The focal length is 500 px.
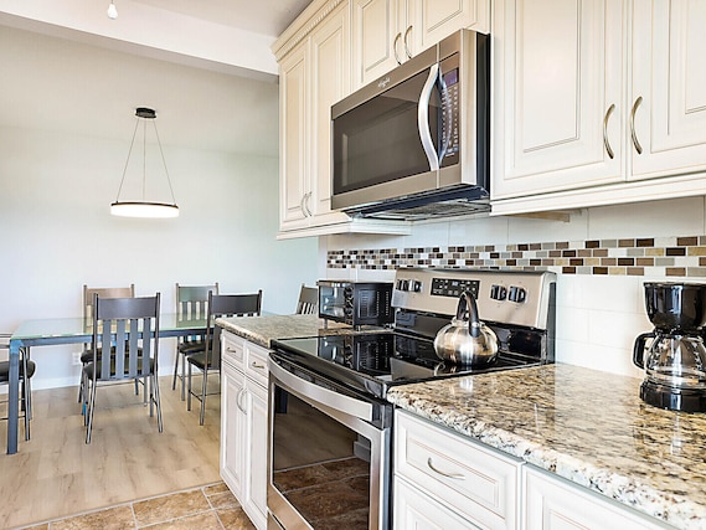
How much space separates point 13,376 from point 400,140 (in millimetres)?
2922

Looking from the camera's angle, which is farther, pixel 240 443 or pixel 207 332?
pixel 207 332

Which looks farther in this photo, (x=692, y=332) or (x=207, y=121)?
(x=207, y=121)

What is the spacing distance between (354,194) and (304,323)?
2.89 feet

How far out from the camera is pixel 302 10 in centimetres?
241

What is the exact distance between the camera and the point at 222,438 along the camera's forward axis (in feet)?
7.88

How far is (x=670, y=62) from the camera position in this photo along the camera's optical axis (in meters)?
0.93

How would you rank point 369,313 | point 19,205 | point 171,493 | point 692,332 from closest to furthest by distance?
point 692,332
point 369,313
point 171,493
point 19,205

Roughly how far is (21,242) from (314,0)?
3669 mm

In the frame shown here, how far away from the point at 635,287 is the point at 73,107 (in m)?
3.99

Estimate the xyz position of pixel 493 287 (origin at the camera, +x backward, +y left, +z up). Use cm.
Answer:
(-160, -45, -7)

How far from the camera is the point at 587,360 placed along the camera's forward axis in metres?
1.40

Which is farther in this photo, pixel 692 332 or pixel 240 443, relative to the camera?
pixel 240 443

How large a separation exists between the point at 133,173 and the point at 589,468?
501 centimetres

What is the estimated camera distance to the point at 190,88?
3397mm

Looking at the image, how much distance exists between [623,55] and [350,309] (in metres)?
1.38

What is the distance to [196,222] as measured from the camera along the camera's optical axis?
5236 mm

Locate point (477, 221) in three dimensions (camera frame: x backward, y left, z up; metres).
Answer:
(-1.85, -0.46, 0.16)

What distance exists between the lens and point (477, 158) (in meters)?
1.33

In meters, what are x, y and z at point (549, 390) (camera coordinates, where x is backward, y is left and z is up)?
(-1.16, -0.46, -0.29)

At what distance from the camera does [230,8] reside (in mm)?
2391

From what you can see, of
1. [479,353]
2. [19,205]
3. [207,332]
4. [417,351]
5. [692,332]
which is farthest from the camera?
[19,205]

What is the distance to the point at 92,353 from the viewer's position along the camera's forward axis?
11.5 feet
